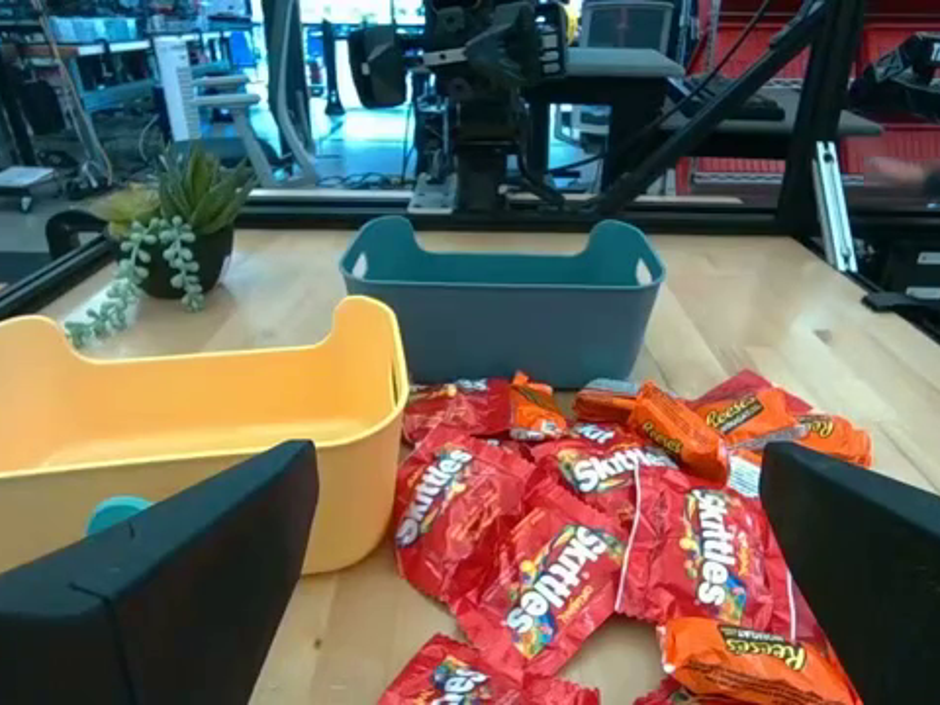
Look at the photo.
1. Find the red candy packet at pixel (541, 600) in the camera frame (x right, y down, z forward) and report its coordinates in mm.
[19, 97, 255]
